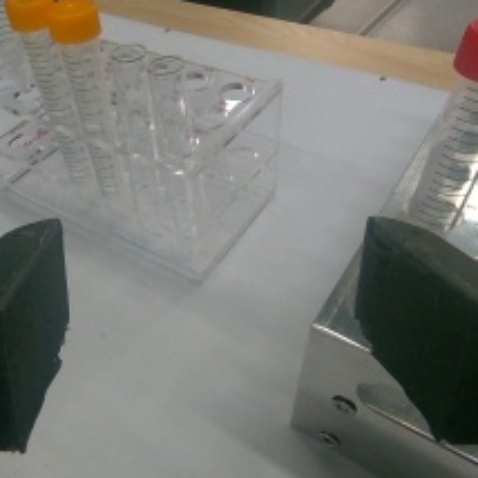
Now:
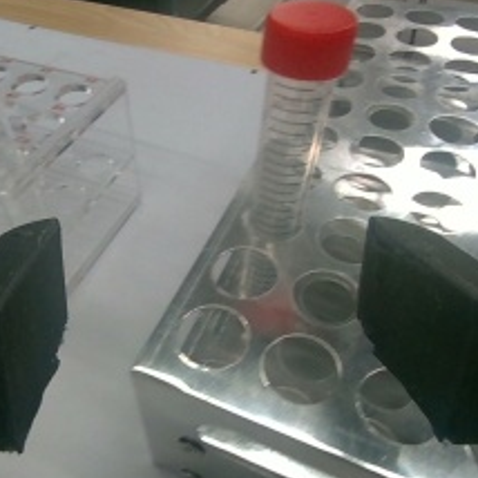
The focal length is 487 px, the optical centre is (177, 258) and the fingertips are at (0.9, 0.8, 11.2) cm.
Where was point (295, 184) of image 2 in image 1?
[463, 180]
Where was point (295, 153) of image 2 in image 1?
[470, 151]
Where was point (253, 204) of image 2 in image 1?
[416, 197]
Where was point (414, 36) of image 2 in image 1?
out of view
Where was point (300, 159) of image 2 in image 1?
[473, 157]
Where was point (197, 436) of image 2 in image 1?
[353, 395]
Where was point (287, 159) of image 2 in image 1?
[460, 156]
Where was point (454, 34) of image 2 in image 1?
out of view
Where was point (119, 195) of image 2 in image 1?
[258, 187]
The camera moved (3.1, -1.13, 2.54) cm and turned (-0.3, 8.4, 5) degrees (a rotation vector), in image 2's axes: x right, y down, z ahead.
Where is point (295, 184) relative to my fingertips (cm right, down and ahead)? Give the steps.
Same point in image 1: (463, 180)
Lens distortion: small
Corrected for the turn = (463, 180) rotated by (0.3, -8.4, -5) degrees = (367, 163)
Disparity in x = 367 - 295 = 72 px
Pixels from centre = 367 - 177 = 190 px
Depth = (focal length * move right - pixels from centre * move ahead) / disparity = (487 * 3.1 - 190 * 2.54) / 72 = (1509.7 - 482.6) / 72 = 1027.1 / 72 = 14.3 cm
Right of the camera = (x - centre x) * depth / focal length = (295 - 177) * 14.3 / 487 = 3.5 cm
Down from the camera = (y - centre y) * depth / focal length = (184 - 258) * 14.3 / 487 = -2.2 cm
From the fingertips = (right, down, depth) - fingertips = (3.5, -2.2, 14.3) - (0.9, 0.8, 11.2) = (2.6, -3.0, 3.1) cm
Would the fingertips close on that exact spot? no
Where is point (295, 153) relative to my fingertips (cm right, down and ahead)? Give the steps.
Same point in image 1: (470, 151)
Lens distortion: small
Corrected for the turn = (470, 151) rotated by (0.3, -8.4, -5) degrees = (371, 136)
Disparity in x = 371 - 295 = 76 px
Pixels from centre = 371 - 177 = 194 px
Depth = (focal length * move right - pixels from centre * move ahead) / disparity = (487 * 3.1 - 194 * 2.54) / 76 = (1509.7 - 492.76) / 76 = 1016.94 / 76 = 13.4 cm
Right of the camera = (x - centre x) * depth / focal length = (295 - 177) * 13.4 / 487 = 3.2 cm
Down from the camera = (y - centre y) * depth / focal length = (153 - 258) * 13.4 / 487 = -2.9 cm
From the fingertips = (right, down, depth) - fingertips = (3.2, -2.9, 13.4) - (0.9, 0.8, 11.2) = (2.3, -3.7, 2.2) cm
Would the fingertips close on that exact spot? no
